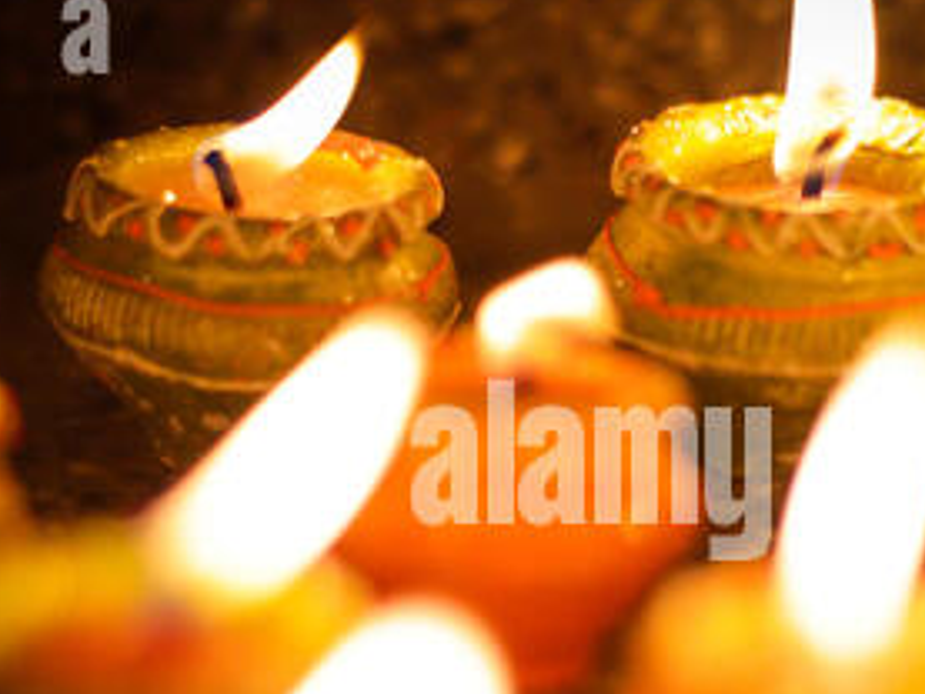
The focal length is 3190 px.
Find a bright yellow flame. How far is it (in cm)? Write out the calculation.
Position in the image: (869, 498)
Endpoints: (823, 652), (916, 338)
Span in pixels = √((916 − 823)² + (652 − 338)²) = 327 px
Physical span ≈ 3.3 cm
Distance from the camera = focal length × physical span ÷ span in pixels = 3190 × 3.3 ÷ 327 = 32.2 cm
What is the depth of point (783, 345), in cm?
39.7
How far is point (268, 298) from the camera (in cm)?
39.7
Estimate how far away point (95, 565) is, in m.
0.329
